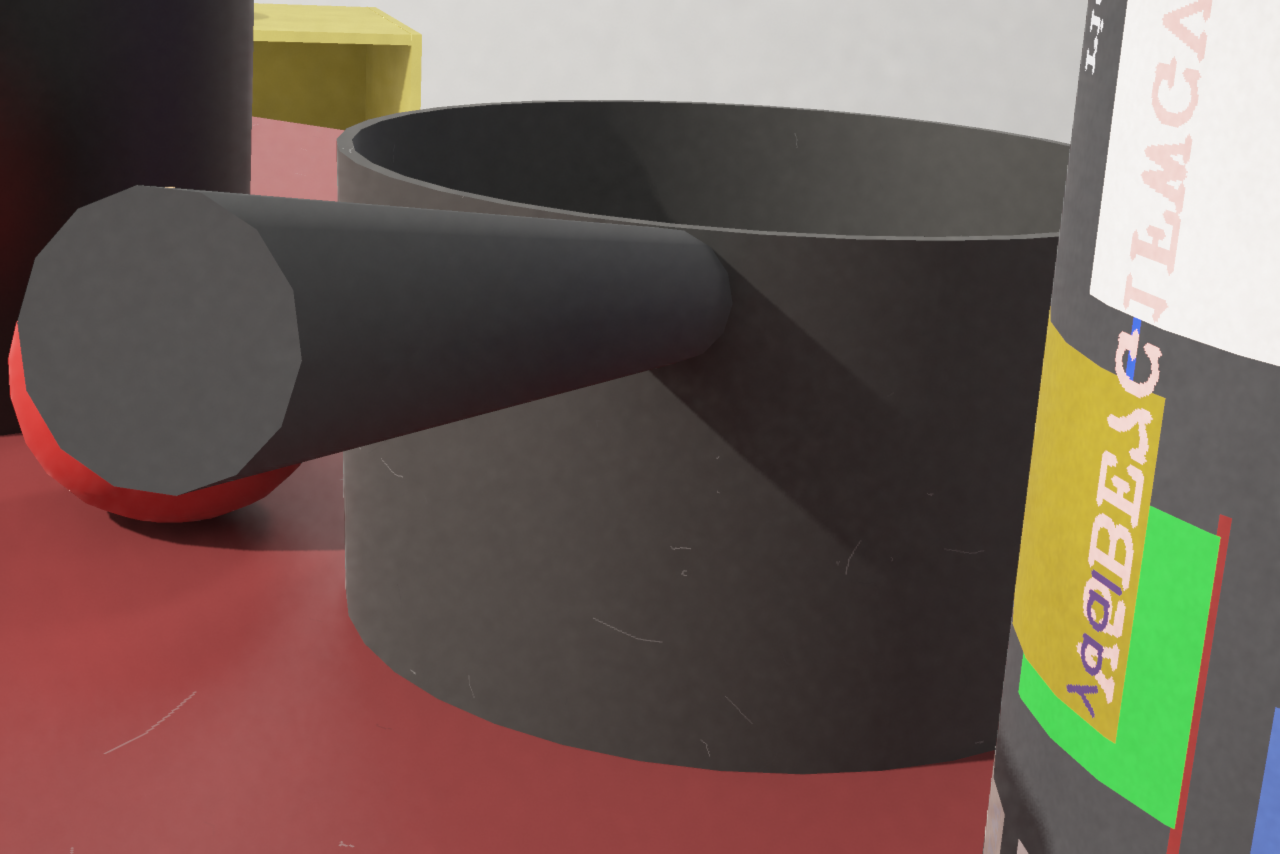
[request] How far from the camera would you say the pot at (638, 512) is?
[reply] approximately 30.4 cm
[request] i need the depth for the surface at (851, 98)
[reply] approximately 340.4 cm
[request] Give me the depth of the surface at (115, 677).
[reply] approximately 33.8 cm
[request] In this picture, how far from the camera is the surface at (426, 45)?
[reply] approximately 315.8 cm
